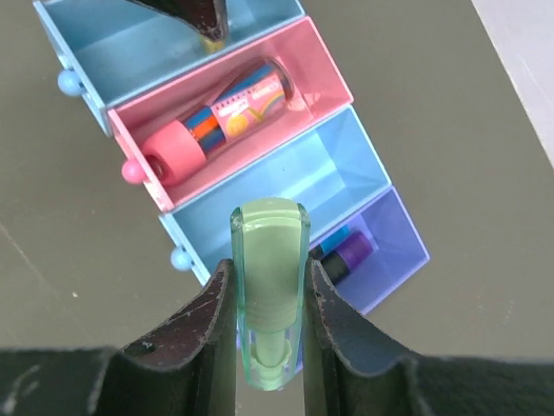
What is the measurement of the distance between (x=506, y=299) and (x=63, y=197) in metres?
0.473

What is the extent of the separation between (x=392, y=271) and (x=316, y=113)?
15.8 cm

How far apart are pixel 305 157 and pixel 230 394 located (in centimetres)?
30.1

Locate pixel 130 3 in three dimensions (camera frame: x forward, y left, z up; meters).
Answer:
(0.307, 0.109, 0.151)

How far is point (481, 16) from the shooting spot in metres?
0.468

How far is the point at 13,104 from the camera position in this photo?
312mm

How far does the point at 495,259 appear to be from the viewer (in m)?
0.468

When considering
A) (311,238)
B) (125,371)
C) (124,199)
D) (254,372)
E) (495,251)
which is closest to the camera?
(125,371)

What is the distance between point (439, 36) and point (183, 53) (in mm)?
281

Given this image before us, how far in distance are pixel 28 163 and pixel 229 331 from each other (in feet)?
0.939

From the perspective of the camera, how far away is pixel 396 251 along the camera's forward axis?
1.251ft

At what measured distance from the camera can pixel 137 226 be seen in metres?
0.339

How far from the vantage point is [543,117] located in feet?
1.569

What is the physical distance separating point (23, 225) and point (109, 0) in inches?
6.93

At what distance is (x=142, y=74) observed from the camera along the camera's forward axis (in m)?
0.340

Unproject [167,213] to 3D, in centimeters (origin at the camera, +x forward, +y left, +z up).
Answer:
(27.5, 7.2, -0.4)

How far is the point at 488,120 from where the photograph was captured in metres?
0.469

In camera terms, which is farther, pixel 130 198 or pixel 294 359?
pixel 130 198

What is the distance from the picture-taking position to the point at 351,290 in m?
0.364

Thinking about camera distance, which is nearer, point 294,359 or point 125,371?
point 125,371

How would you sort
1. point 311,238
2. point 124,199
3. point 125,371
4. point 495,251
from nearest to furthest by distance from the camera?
point 125,371 → point 311,238 → point 124,199 → point 495,251

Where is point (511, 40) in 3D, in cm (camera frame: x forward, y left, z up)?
(45.8, -26.4, 18.9)

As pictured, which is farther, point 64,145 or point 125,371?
point 64,145
